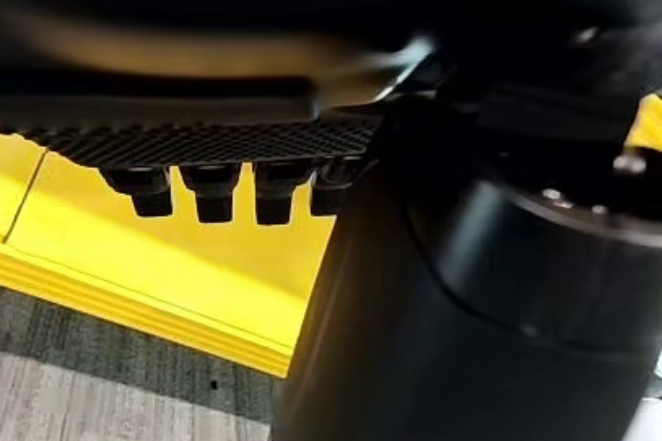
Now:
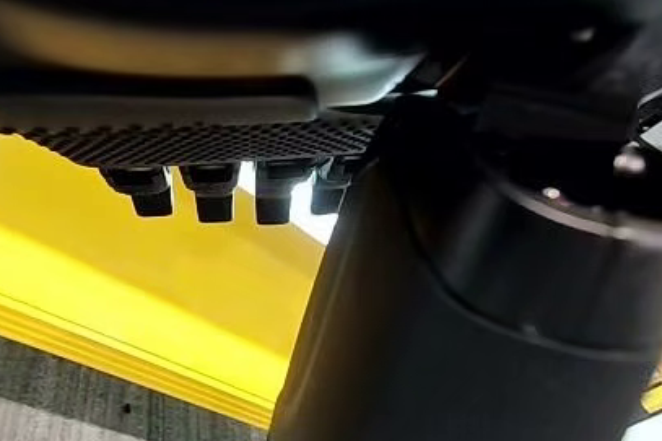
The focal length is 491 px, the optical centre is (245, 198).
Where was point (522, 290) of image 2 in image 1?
on the gripper
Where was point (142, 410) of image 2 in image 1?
[228, 386]
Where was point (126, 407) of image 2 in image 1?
[212, 384]
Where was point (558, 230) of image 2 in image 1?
on the gripper
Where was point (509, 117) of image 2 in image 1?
on the gripper
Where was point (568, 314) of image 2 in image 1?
on the gripper
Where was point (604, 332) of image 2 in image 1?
on the gripper
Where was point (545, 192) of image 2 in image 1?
on the gripper
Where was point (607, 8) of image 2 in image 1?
on the gripper
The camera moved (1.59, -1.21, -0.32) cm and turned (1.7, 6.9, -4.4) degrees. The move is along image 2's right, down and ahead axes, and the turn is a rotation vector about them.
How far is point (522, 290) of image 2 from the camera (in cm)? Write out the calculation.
In image 1: it moves with the camera, so can't triangulate
Estimated depth ≈ 5.7 cm
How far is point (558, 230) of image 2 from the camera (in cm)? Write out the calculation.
In image 1: it moves with the camera, so can't triangulate
Estimated depth ≈ 5.4 cm
